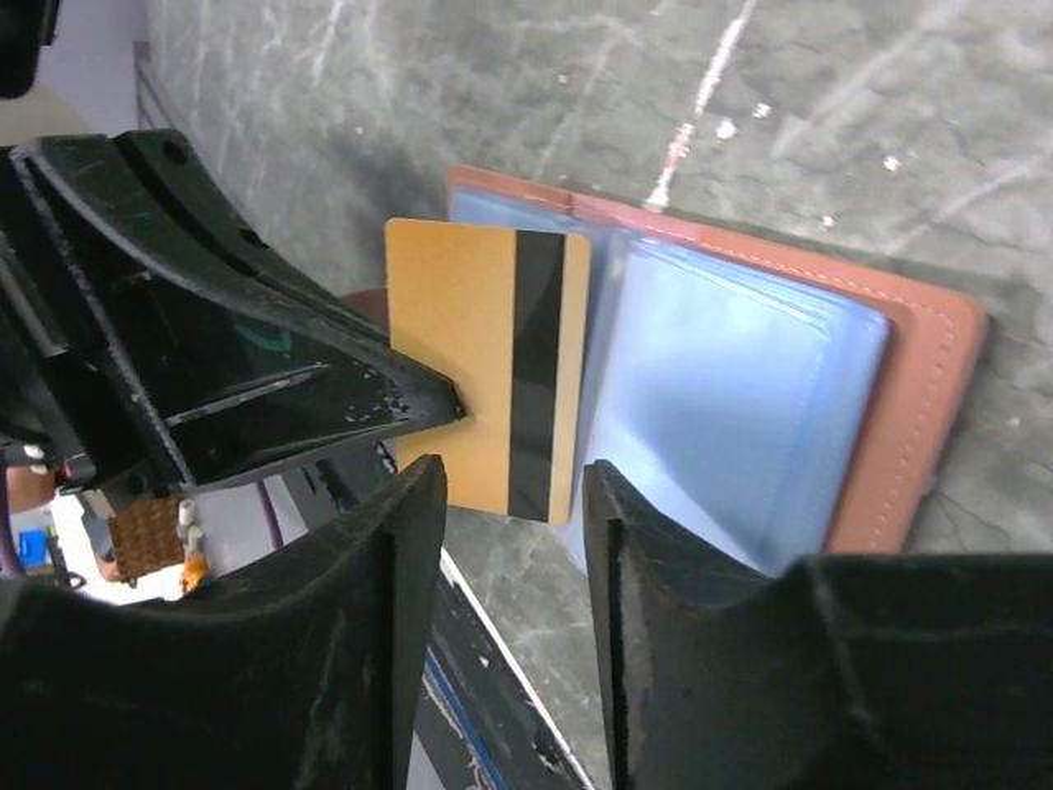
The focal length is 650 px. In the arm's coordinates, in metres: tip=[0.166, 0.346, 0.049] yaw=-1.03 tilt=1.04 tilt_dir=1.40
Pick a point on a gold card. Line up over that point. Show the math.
Gold card: at (463, 364)
Spot straight below the gripper: (619, 435)
Offset right in the image: about -0.037 m
Offset up in the image: about 0.015 m
Image right, in the arm's axes = (cos(yaw), sin(yaw)) = (cos(-1.03), sin(-1.03)) = (0.515, -0.857)
Image up, in the arm's axes = (-sin(yaw), cos(yaw)) = (0.857, 0.515)
Move = offset right * image right + offset up * image up = -0.037 * (0.515, -0.857) + 0.015 * (0.857, 0.515) = (-0.006, 0.039) m
Goal = tip + move = (0.166, 0.346) + (-0.006, 0.039) = (0.160, 0.385) m
Distance to move = sqrt((-0.006)^2 + 0.039^2) = 0.039 m
Lined up already (within 0.02 m)? 0.039 >= 0.02, so no
